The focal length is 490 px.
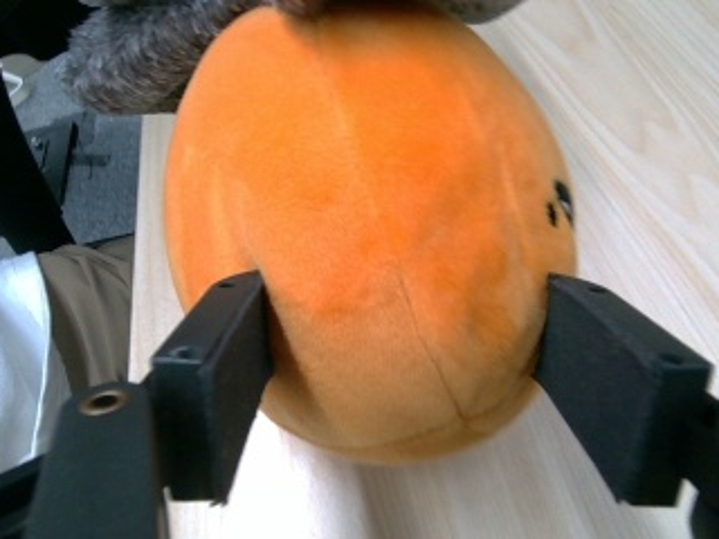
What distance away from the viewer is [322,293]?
3.46 inches

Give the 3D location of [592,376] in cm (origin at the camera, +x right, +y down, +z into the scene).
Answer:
(3.9, 1.8, 8.2)

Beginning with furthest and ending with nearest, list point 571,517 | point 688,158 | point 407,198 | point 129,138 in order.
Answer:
point 129,138, point 688,158, point 571,517, point 407,198

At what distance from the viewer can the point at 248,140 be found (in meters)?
0.093

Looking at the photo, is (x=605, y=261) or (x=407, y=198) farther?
(x=605, y=261)

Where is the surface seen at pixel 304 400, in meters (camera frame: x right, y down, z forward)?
(-0.011, 0.025, 0.095)

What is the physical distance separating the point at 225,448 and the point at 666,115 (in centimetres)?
25.4

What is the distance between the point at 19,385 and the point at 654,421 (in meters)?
0.291

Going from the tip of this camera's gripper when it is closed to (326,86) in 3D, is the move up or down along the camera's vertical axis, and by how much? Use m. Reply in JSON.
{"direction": "up", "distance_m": 0.041}

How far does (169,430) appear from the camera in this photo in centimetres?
6.8

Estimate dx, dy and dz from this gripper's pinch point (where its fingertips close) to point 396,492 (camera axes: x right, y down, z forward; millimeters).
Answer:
(4, 65, 44)

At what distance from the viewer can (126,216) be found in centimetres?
114.8

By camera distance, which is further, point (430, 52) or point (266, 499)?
point (266, 499)

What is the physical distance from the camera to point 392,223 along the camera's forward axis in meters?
0.087

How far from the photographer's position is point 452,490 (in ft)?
0.511

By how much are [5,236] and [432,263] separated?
1.697ft

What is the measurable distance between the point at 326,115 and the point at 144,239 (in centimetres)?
16.5

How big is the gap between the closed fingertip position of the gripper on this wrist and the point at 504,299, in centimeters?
2.8

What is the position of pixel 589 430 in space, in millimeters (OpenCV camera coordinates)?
(39, 27, 83)

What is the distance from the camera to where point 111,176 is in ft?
4.014

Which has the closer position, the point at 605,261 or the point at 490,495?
the point at 490,495

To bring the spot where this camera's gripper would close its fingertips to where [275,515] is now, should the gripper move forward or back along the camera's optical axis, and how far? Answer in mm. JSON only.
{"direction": "forward", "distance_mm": 44}

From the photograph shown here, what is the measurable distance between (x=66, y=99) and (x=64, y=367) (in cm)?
143.8

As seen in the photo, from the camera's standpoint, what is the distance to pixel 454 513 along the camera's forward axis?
0.152 m

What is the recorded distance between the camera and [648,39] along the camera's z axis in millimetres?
267

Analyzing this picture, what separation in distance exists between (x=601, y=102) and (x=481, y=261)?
20.1 cm

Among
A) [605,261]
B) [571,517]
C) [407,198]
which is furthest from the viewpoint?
[605,261]
